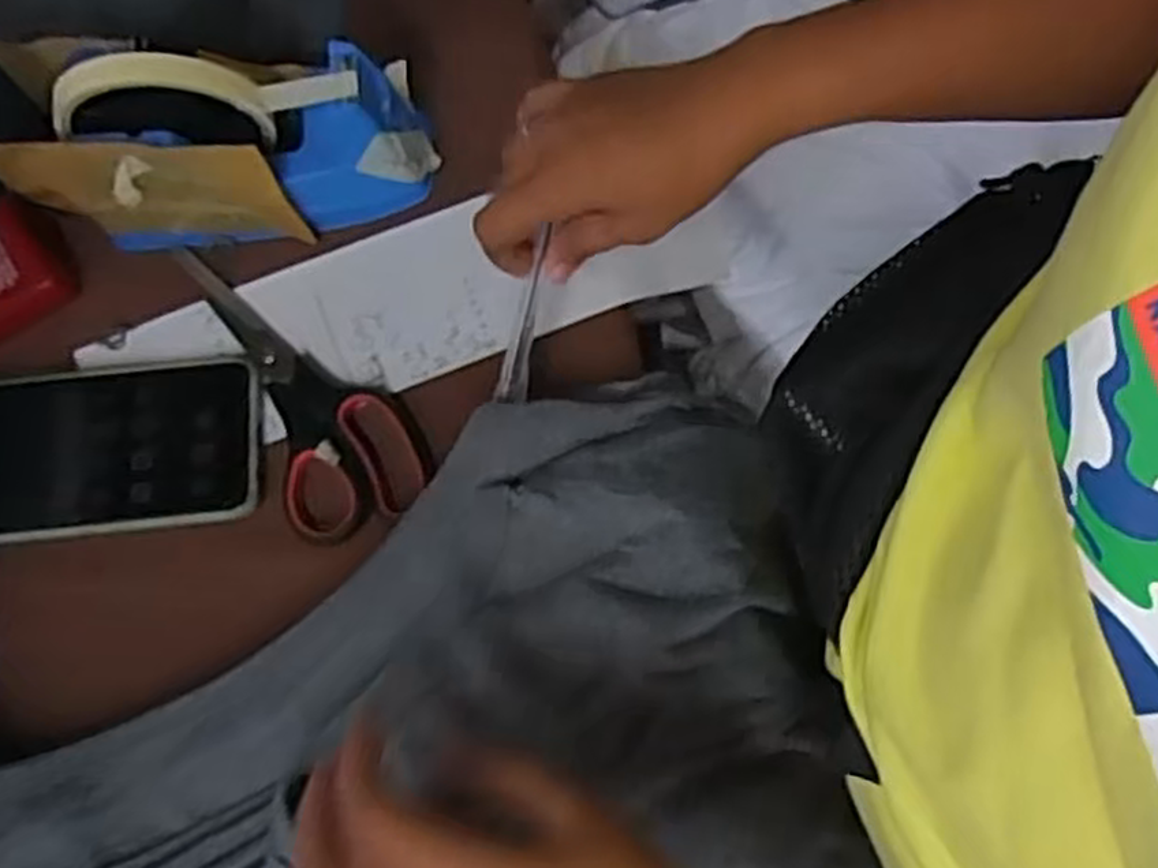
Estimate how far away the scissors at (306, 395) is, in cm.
48.8
